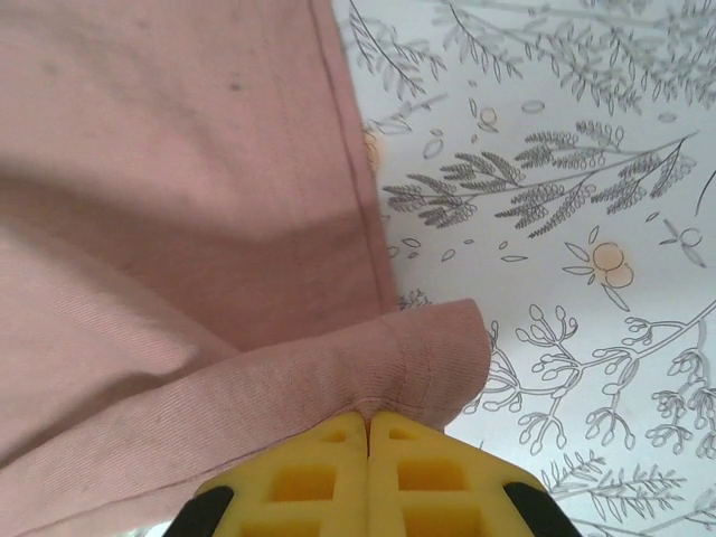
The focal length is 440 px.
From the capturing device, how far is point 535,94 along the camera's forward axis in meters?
0.161

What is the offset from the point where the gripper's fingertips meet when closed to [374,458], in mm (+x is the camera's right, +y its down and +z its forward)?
(1, -5, -23)

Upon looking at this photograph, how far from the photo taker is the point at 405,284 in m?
0.164

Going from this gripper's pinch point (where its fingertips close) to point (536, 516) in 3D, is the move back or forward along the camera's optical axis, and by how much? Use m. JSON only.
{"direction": "back", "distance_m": 0.038}

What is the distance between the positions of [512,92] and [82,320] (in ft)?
0.575

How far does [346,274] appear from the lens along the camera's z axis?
16.5 cm

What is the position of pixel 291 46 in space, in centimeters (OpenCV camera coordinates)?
(-2.7, -8.7, 17.0)

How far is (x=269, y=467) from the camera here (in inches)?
2.72

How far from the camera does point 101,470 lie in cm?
12.6

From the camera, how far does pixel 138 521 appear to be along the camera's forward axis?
0.433ft

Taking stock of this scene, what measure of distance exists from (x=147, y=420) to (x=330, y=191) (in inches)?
3.83

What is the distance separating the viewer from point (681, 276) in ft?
0.506

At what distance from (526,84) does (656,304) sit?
93 mm

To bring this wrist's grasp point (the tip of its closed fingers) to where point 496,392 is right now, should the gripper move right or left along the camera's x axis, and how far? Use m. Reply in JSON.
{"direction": "right", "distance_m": 0.048}

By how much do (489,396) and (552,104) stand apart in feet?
0.361

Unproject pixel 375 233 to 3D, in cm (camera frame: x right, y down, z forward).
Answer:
(0.5, -1.3, 16.5)

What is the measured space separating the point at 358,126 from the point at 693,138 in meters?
0.121

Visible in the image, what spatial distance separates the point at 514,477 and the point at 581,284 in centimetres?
11.2

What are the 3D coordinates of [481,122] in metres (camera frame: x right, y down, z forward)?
(0.045, -0.054, 0.163)

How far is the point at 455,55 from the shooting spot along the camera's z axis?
6.46 inches

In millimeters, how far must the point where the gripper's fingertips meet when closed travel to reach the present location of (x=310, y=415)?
17

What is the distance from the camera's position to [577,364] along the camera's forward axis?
157mm
